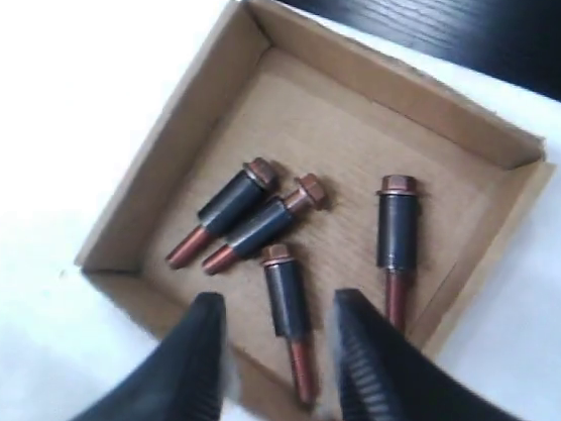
[request] Estimate the true distance between pixel <136, 93> and the box near <155, 161>. Use inches.
[reply] 2.6
[request] Report the point-to-point distance between pixel <160, 238> and pixel <141, 4>. Use inches.
[reply] 5.5
[request] the depth at pixel <299, 9>, in inches?
[reply] 10.7
[request] Which has the larger distance to the camera, pixel <196, 325> or the box near <155, 161>?
[reply] box near <155, 161>
[request] how far is it pixel <196, 325> to pixel <389, 261>
Use inches.
[reply] 5.9
[request] Can you tell if pixel <136, 93> is closer to the camera than pixel <178, 365>? Reply YES or NO.
[reply] NO
[request] I want to know how far pixel <389, 261> is from the camera. Use inches.
[reply] 9.1
